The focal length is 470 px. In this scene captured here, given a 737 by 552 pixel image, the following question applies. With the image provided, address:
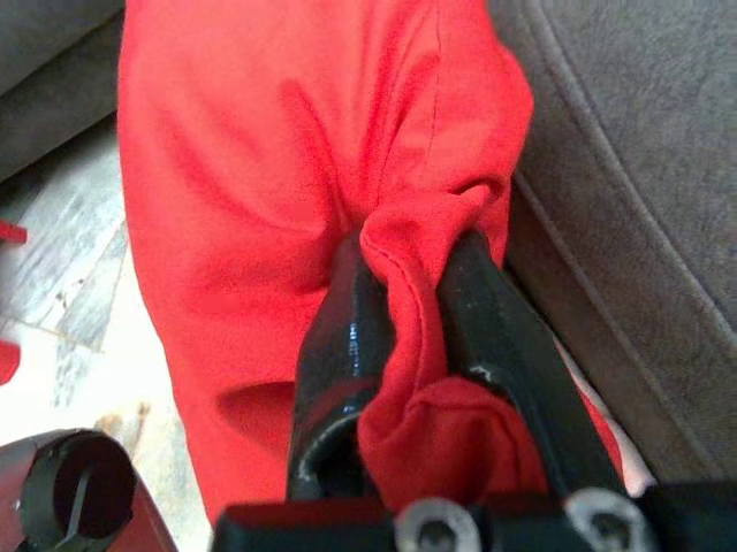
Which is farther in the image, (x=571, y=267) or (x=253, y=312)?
(x=571, y=267)

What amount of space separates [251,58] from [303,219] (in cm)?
4.5

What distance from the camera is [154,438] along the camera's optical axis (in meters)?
0.611

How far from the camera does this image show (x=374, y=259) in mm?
66

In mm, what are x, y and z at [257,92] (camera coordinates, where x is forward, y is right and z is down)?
(110, -26, -42)

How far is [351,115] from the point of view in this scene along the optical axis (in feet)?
0.338

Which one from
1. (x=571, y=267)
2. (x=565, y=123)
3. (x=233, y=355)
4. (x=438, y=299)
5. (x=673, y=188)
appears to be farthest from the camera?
(x=571, y=267)

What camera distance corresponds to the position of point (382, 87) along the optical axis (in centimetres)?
10.2

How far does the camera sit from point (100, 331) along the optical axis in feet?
2.400

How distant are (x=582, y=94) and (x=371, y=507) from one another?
165 mm

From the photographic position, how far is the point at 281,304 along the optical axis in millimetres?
98

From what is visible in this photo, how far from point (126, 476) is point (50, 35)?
2.106ft

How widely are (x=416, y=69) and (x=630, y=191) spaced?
4.17 inches

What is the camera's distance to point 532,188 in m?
0.220

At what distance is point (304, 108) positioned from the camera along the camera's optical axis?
106mm

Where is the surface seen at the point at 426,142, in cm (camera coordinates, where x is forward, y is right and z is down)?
(9.3, 1.2, -2.5)

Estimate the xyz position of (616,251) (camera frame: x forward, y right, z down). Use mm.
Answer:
(182, 98, -7)

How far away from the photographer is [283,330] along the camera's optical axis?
96 mm

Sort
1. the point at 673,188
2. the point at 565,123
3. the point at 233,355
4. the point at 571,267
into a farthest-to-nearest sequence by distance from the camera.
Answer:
the point at 571,267 > the point at 565,123 > the point at 673,188 > the point at 233,355

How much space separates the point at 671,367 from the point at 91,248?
0.880 m

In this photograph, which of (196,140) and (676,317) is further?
(676,317)

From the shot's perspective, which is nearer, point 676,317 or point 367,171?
point 367,171

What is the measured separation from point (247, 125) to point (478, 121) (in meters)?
0.053
